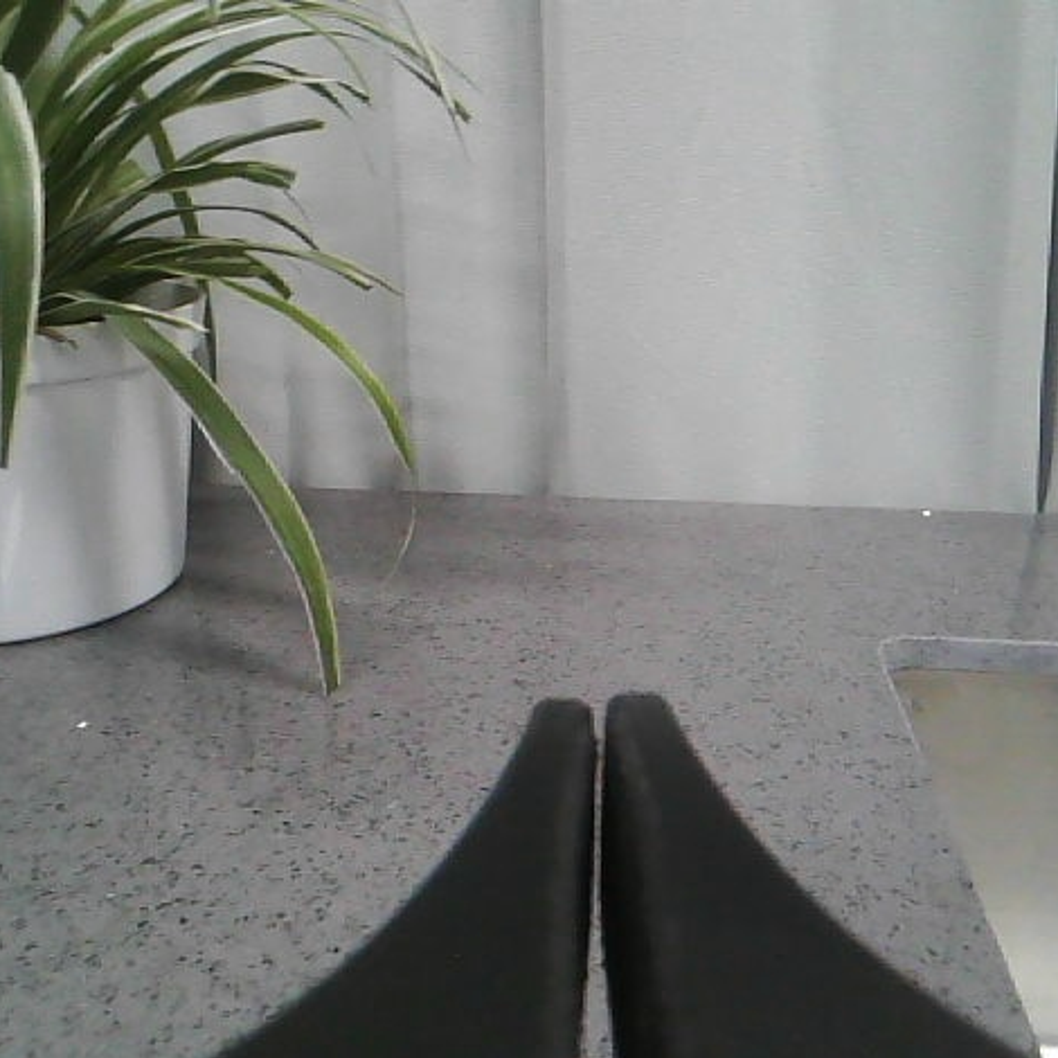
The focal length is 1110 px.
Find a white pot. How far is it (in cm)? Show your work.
Position in the image: (30, 485)
Edge pixels: (48, 338), (48, 635)
Apparent size = 635 - 338 = 297 px
True size ≈ 12.5 cm
Distance = focal length * true size / apparent size = 1110 * 12.5 / 297 = 46.7 cm
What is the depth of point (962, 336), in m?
0.621
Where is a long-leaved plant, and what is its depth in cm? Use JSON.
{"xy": [109, 158], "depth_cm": 48.1}
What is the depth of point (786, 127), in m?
0.595
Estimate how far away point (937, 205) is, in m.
0.603
